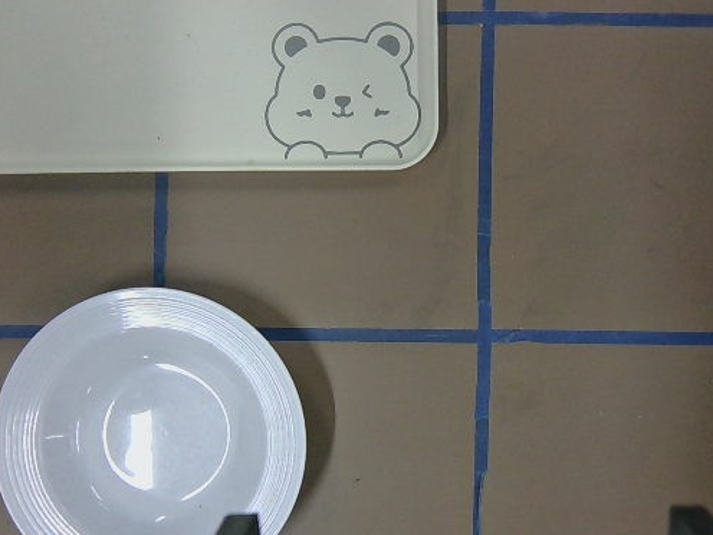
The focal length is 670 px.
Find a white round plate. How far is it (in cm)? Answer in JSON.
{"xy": [147, 423], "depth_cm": 49.8}
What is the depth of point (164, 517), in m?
0.50
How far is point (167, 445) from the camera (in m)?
0.50
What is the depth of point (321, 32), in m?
0.50
